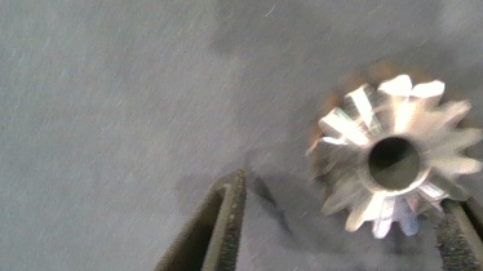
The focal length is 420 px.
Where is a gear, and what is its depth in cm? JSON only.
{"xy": [389, 161], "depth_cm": 11.4}
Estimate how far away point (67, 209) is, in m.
0.138
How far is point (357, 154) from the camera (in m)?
0.111
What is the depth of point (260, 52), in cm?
11.6
